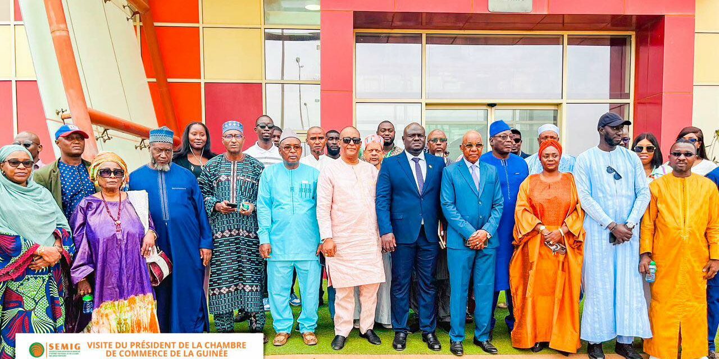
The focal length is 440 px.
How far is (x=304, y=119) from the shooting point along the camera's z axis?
8.58m

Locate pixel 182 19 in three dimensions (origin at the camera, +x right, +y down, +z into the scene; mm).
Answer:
(-3323, -3017, 8312)

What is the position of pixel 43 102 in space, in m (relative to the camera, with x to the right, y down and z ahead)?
(-4.13, -1.01, 5.77)

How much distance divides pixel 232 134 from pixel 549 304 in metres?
3.25

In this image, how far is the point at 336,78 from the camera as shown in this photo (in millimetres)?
7238

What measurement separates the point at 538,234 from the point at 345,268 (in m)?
1.72

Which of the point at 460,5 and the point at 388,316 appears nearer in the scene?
the point at 388,316

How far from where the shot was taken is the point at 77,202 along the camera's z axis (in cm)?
358

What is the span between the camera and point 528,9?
292 inches

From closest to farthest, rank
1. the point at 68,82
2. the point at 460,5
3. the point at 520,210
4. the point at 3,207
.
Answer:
the point at 3,207 < the point at 520,210 < the point at 68,82 < the point at 460,5

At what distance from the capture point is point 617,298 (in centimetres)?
378

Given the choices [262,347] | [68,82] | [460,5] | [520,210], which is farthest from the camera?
[460,5]

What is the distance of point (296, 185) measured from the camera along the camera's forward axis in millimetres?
4090

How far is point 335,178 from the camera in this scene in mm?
4020

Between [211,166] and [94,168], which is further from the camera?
[211,166]

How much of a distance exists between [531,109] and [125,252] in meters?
7.42

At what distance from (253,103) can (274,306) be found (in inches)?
207

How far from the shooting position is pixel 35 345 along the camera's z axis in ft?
8.24

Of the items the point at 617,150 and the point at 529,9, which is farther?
the point at 529,9

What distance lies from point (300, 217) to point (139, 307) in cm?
148

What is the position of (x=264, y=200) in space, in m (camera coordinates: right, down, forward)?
(-0.87, 0.19, 4.04)

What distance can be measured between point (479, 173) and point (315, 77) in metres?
5.34

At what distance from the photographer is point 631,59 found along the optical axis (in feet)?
27.1
